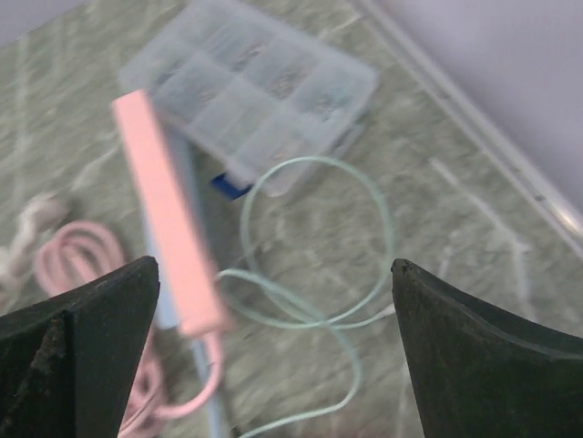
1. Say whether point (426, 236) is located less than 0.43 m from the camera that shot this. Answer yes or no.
Yes.
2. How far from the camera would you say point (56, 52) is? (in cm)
44.6
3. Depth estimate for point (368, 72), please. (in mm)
323
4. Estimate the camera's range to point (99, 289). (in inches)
4.2
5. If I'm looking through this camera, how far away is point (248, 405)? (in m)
0.283
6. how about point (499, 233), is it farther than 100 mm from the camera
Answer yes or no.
Yes.
